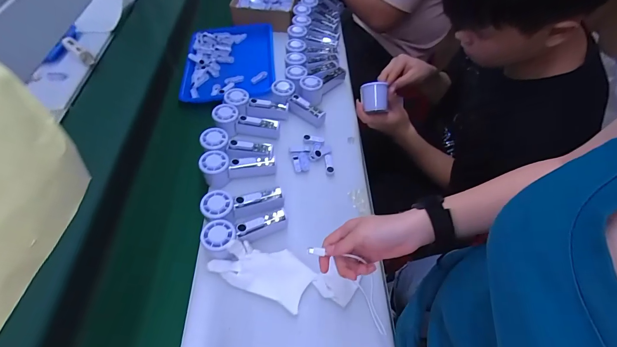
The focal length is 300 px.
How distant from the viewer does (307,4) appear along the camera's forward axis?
97.9 centimetres

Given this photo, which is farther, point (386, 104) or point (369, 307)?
point (386, 104)

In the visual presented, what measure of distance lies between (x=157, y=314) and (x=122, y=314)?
0.083m

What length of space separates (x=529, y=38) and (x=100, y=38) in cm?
114.7

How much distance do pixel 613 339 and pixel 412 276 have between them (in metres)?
0.408

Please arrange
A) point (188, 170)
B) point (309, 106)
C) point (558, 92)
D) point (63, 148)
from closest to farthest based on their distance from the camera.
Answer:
point (63, 148) < point (558, 92) < point (309, 106) < point (188, 170)

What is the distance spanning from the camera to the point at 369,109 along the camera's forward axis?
63.4 cm

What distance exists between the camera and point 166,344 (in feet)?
2.486

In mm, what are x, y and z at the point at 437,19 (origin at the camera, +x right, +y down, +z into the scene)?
(412, -491, 956)

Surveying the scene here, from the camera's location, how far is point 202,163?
1.951ft

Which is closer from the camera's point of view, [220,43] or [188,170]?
[220,43]

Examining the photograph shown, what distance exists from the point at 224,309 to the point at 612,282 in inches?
18.98

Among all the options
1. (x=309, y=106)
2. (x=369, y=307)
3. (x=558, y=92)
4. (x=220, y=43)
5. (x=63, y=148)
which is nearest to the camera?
(x=63, y=148)

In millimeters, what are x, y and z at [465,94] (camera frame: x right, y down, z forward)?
(423, -214, 808)

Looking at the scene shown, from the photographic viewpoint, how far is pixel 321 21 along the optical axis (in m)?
0.956

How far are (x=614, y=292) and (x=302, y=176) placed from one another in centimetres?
54.0

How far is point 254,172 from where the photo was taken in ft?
2.084

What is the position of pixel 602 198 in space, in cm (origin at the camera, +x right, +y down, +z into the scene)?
(16.4, 1.4, 16.7)

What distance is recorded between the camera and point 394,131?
0.703m

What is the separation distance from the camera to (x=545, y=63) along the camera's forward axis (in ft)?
1.706

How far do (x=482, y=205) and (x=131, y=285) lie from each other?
0.821 meters

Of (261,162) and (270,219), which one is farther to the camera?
(261,162)

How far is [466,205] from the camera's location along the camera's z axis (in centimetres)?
35.1
